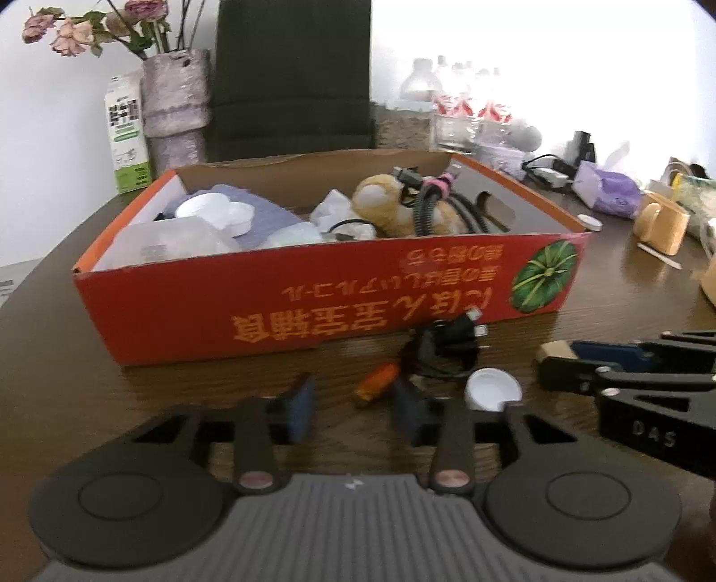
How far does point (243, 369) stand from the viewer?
7.15 inches

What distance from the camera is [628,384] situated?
0.345 ft

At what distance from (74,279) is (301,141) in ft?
1.47

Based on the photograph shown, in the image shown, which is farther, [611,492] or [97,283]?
[97,283]

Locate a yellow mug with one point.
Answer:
(662, 226)

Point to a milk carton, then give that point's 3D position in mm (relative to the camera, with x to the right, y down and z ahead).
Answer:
(127, 134), at (-410, -299, 444)

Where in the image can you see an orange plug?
(376,381)

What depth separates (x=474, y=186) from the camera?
1.082ft

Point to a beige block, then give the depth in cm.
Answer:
(552,352), 17.4 cm

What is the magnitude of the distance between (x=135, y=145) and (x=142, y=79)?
0.12 meters

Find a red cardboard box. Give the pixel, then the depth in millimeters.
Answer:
(313, 313), 176 millimeters

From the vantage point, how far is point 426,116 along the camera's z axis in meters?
0.50

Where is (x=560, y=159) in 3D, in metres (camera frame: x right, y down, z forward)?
(0.485, -0.333, 0.633)

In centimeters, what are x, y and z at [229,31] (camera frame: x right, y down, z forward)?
(-20.0, -42.6, 37.5)

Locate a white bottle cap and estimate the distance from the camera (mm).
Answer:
(492, 394), 160 mm

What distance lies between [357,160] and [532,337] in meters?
0.26

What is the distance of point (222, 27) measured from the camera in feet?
1.21

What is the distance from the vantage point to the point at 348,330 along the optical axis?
0.623ft

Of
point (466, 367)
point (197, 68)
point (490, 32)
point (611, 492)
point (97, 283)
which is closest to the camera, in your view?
point (611, 492)

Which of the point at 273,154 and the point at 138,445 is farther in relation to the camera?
the point at 273,154

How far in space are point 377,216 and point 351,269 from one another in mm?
130

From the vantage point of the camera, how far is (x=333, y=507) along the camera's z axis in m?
0.05

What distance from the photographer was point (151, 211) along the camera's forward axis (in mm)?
235
